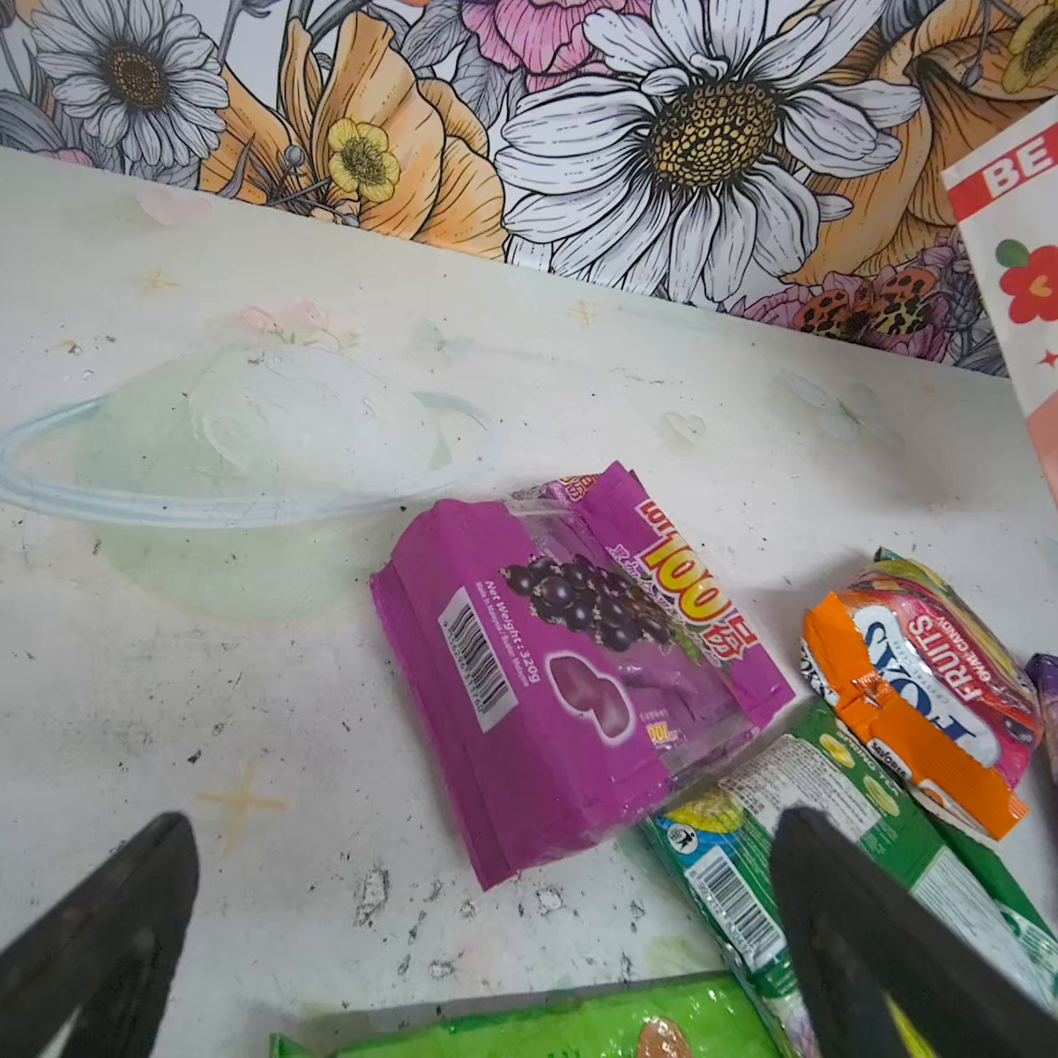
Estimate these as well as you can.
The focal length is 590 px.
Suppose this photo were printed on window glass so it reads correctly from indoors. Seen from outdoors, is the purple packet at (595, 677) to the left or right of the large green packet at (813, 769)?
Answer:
right
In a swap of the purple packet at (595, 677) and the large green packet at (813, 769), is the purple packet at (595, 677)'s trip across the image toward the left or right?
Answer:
right
